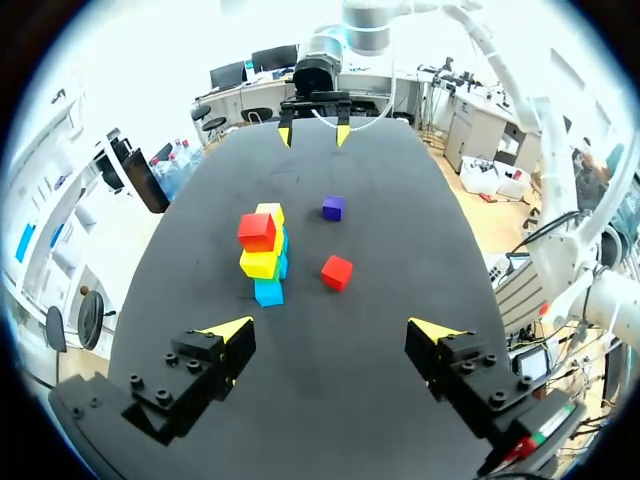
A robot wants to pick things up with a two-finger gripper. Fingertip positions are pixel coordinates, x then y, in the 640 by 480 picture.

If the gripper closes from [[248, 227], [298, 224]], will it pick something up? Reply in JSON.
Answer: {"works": true}

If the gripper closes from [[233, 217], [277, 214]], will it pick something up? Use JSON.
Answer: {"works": false, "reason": "slips"}

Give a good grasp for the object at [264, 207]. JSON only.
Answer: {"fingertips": [[236, 231], [296, 234]]}

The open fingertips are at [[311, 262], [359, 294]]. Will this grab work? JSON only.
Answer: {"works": false, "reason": "blocked"}

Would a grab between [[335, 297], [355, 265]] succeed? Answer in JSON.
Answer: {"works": true}

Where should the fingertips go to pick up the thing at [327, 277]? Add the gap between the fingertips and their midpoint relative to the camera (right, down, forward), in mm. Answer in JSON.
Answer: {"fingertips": [[320, 268], [355, 285]], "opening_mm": 54, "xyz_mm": [11, 44, 285]}

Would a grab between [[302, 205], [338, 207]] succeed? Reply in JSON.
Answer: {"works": false, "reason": "finger_hits_object"}

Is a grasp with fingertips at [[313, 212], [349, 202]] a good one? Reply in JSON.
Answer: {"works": true}

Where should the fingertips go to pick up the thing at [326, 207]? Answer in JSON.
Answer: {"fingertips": [[319, 210], [349, 213]]}

